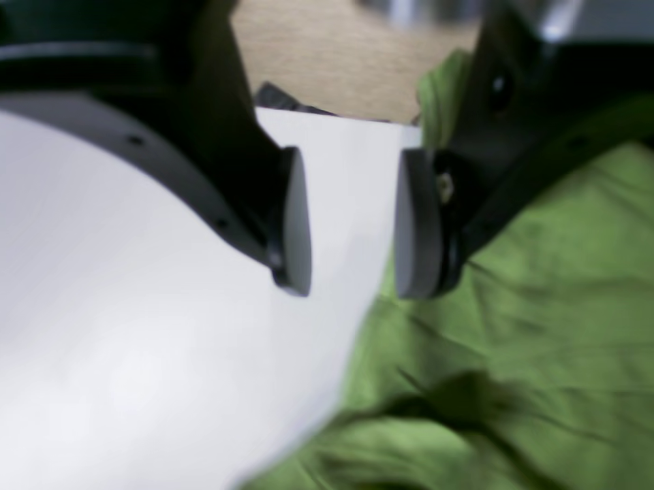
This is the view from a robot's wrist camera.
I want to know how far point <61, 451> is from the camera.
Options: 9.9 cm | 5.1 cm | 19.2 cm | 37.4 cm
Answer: 19.2 cm
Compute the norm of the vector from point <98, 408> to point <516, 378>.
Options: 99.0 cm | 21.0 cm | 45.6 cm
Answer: 21.0 cm
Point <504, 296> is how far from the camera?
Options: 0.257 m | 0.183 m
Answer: 0.183 m
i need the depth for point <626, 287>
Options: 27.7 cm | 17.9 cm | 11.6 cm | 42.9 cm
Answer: 17.9 cm
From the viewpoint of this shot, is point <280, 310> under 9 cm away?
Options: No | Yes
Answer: No
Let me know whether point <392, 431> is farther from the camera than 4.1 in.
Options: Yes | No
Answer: Yes
